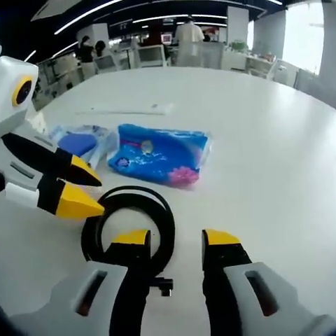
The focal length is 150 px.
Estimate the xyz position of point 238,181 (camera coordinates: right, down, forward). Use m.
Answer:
(0.092, 0.018, 0.179)

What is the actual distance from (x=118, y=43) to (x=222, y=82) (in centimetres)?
340.4

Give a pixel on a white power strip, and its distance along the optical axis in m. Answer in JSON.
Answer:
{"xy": [126, 110], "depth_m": 0.338}

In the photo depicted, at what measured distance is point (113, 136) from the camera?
21.0 centimetres

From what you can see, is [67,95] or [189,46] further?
[189,46]

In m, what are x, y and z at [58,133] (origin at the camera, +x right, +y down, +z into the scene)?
(-0.260, -0.077, 0.273)

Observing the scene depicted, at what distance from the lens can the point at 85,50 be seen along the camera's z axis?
2.118 metres

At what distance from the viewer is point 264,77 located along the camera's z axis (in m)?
1.588

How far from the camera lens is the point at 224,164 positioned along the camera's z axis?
200 millimetres

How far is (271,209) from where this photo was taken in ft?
0.476

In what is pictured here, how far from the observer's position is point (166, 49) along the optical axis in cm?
179.9

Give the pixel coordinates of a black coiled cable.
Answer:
(159,202)

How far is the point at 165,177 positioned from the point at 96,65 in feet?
9.796

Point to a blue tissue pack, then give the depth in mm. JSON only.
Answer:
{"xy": [161, 154], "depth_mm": 206}

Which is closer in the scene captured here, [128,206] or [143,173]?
[128,206]

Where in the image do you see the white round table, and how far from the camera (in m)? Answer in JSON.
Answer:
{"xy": [276, 140], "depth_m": 0.229}

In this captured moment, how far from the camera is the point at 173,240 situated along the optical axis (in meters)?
0.132

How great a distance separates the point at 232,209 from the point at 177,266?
87mm

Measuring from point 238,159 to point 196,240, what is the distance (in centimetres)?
13.3

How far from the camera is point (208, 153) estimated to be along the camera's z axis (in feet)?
0.709

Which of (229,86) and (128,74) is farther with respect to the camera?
(128,74)
